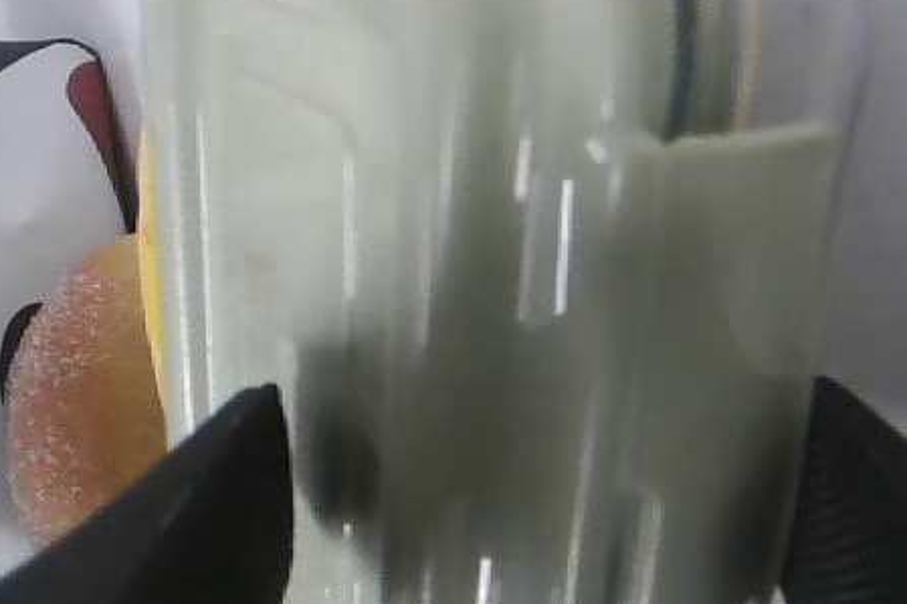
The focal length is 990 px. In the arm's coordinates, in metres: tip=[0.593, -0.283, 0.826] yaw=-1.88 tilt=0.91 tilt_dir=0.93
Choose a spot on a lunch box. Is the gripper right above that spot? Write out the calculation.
Lunch box: at (497, 299)
Spot straight below the gripper: (530, 447)
Gap right in the image ≈ 0.021 m (measured parallel to the ground, though from here the point appears left of the landing spot)
Gap up in the image ≈ 0.026 m
Image right, in the arm's axes = (cos(yaw), sin(yaw)) = (cos(-1.88), sin(-1.88)) = (-0.304, -0.953)
Image up, in the arm's axes = (-sin(yaw), cos(yaw)) = (0.953, -0.304)
Move = gap right × image right + gap up × image up = 0.021 × (-0.304, -0.953) + 0.026 × (0.953, -0.304) = (0.018, -0.028) m
Goal = tip + move = (0.593, -0.283) + (0.018, -0.028) = (0.611, -0.311) m
Distance to move = √(0.018² + (-0.028)²) = 0.033 m
Lined up (within 0.02 m)? 0.033 ≥ 0.02, so no
